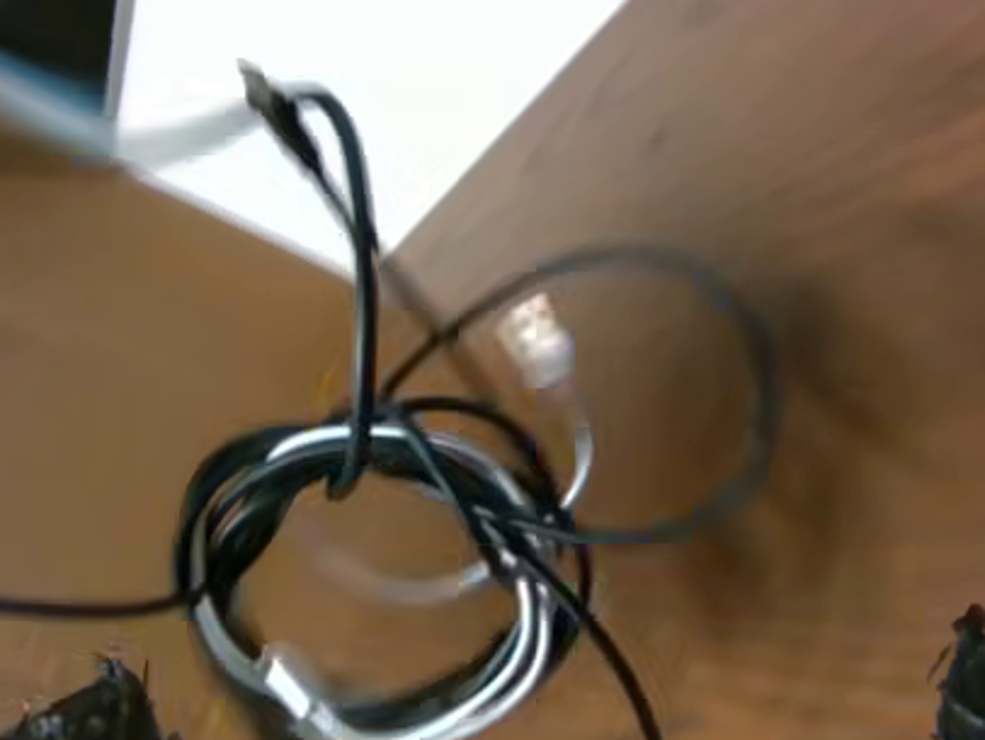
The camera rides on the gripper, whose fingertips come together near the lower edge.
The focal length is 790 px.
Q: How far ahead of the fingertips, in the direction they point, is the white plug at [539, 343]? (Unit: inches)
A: About 16.1 in, forward only.
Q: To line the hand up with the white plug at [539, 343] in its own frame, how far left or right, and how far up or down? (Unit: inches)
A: It's 0.2 in right and 3.4 in down.
